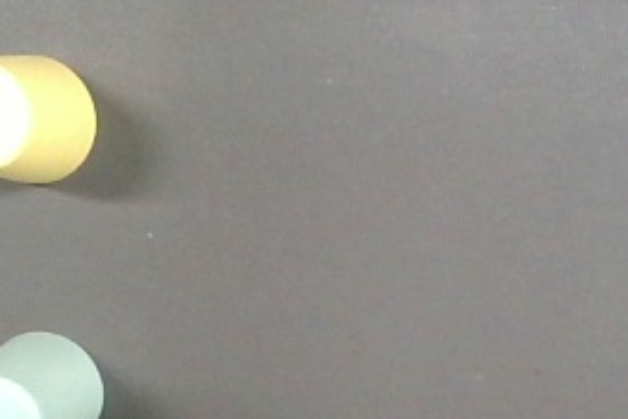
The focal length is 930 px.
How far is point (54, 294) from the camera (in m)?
0.58
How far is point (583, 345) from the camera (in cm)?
58.6
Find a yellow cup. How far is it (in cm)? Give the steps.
Pixel: (13, 119)
Edges: (10, 56), (10, 179)
Apparent size = 179 - 56 = 123 px
Actual size ≈ 6.5 cm
Depth = focal length × actual size / apparent size = 930 × 6.5 / 123 = 49.1 cm
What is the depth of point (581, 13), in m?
0.55
